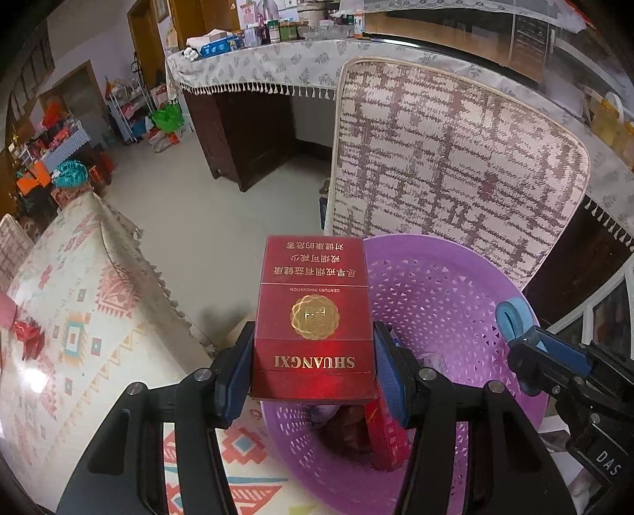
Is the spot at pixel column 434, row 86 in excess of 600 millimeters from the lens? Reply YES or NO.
NO

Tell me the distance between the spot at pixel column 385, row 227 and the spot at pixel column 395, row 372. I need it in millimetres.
The direct distance between the spot at pixel column 385, row 227 and the spot at pixel column 395, row 372 works out to 370 millimeters.

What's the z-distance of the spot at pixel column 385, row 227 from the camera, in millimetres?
The camera is separated from the spot at pixel column 385, row 227 by 420 millimeters.

